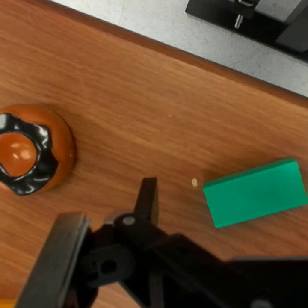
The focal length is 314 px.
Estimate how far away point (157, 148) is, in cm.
21.6
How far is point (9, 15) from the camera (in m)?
0.210
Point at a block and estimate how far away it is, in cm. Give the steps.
Pixel: (255, 195)
Opposite edges: (208, 206), (302, 179)
Span in pixels = √((302 − 208)² + (206 − 179)²) = 98 px
True span ≈ 6.0 cm
Depth = focal length × true span ÷ span in pixels = 314 × 6.0 ÷ 98 = 19.2 cm
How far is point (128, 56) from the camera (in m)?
0.207
